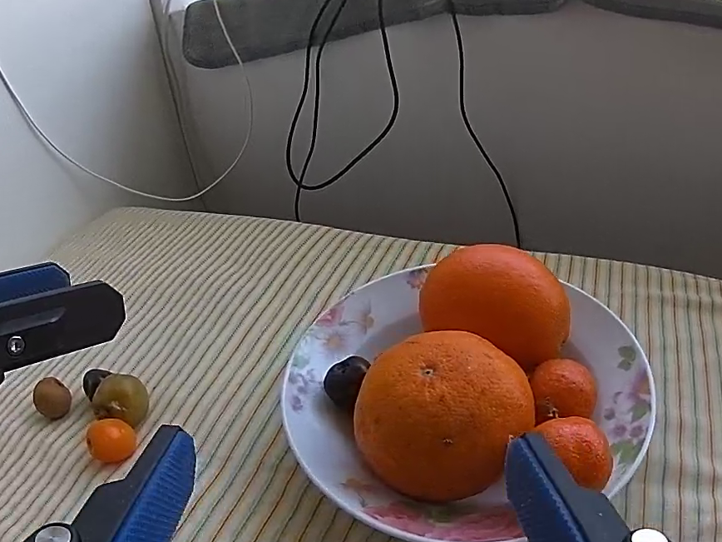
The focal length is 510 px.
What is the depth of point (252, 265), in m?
0.386
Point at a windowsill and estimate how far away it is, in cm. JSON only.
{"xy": [270, 19], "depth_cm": 47.1}
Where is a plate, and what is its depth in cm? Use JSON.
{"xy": [377, 315], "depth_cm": 28.8}
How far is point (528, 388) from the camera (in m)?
0.196
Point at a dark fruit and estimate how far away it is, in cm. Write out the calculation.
Position in the image: (344, 375)
Edges: (335, 403), (353, 356)
Span in pixels = sqrt((353 - 335)^2 + (403 - 356)^2) = 50 px
Real span ≈ 2.4 cm
Depth = focal length * real span / span in pixels = 510 * 2.4 / 50 = 24.5 cm
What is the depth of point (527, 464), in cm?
9.8
